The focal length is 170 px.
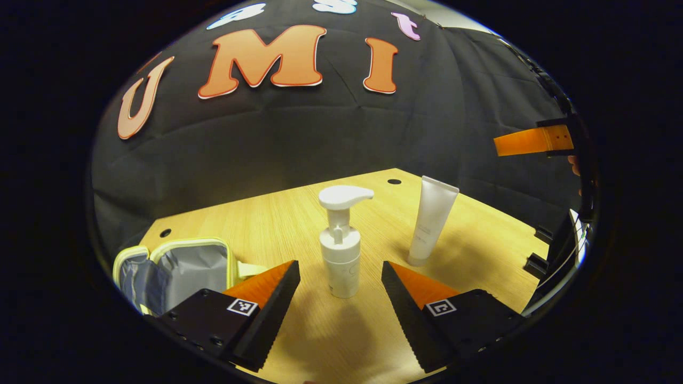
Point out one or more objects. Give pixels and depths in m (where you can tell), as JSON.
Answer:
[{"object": "white tube", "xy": [431, 221], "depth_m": 0.208}, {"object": "wooden tabletop", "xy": [481, 251], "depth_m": 0.251}, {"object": "white pump bottle", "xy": [340, 251], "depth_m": 0.156}, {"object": "small suitcase", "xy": [181, 267]}]

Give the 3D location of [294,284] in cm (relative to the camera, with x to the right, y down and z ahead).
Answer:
(-3.9, 8.6, 12.3)

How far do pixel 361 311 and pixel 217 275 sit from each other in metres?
0.258

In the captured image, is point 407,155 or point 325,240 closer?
point 325,240

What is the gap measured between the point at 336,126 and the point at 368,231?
1.356 feet

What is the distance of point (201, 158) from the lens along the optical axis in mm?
390

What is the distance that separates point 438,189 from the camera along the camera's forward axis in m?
0.194

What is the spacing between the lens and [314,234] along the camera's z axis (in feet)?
1.154

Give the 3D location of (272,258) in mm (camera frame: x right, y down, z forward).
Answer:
(-129, 137, 283)

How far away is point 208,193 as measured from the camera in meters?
0.463

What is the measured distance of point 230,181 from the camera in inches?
19.06

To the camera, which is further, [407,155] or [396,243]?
[407,155]

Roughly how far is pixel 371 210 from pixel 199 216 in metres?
0.550

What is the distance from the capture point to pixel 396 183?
601mm

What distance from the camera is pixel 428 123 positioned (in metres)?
0.718

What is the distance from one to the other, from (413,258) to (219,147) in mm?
591

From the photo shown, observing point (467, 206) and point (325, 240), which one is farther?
point (467, 206)

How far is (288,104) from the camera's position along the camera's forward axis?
0.433 m
